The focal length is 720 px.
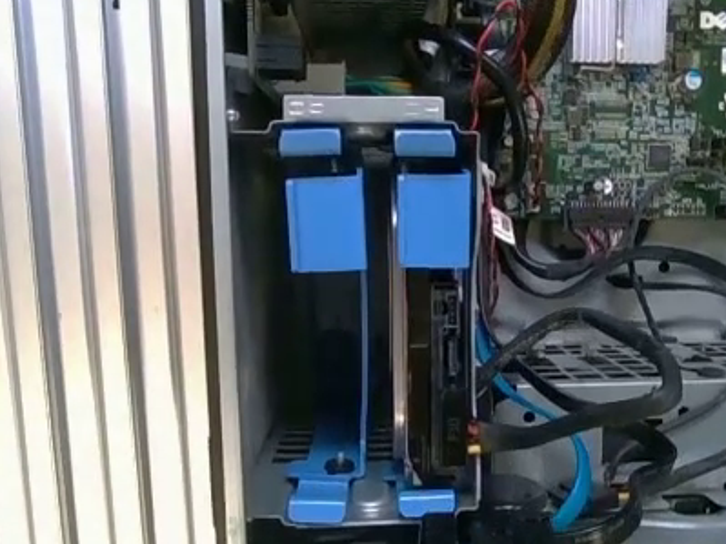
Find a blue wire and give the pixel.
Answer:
(583, 472)

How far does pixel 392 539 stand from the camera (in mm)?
206

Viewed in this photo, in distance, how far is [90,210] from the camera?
13.91 inches

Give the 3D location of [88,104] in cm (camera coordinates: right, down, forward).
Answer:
(-12.6, -7.7, 35.2)

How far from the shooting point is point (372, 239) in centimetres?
21.3

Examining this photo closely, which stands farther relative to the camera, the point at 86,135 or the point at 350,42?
the point at 86,135

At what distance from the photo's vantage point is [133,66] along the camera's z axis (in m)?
0.352

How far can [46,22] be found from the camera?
13.76 inches

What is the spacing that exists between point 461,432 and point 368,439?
0.051 m

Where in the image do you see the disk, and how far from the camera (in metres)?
(441, 366), 0.208 metres

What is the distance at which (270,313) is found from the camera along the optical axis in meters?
0.266

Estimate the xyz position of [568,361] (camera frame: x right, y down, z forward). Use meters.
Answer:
(0.090, 0.039, 0.309)

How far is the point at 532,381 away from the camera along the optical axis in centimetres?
24.7

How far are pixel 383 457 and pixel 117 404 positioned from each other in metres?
0.170

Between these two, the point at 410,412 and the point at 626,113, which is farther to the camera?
the point at 626,113

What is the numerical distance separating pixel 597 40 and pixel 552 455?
0.620 feet

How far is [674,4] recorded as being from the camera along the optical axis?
0.330 m

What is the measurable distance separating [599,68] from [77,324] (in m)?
0.273

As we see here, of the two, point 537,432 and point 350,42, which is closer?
point 537,432
